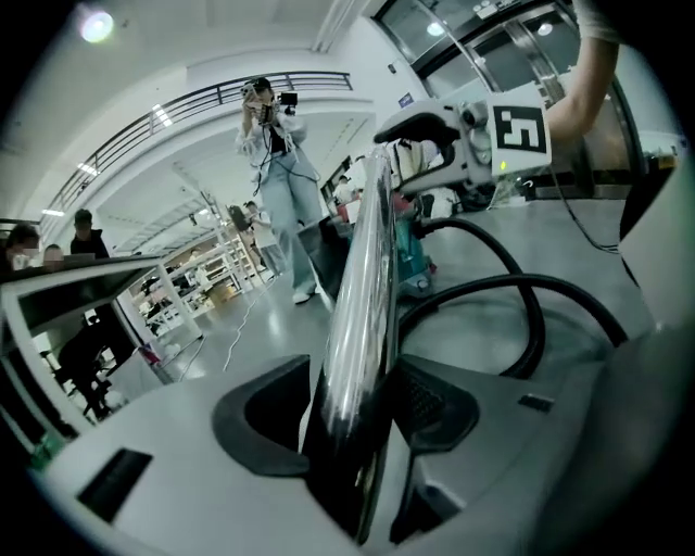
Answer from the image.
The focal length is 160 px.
How distant is the surface at 440,158 from the surface at 202,366, in centimetres? Just the number.
=> 328.6
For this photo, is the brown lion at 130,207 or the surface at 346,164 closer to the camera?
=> No brown lion visible.
Where in the image do you see a person, and how far from the camera (in centimetres)?
=> 285,175, 83.6 cm
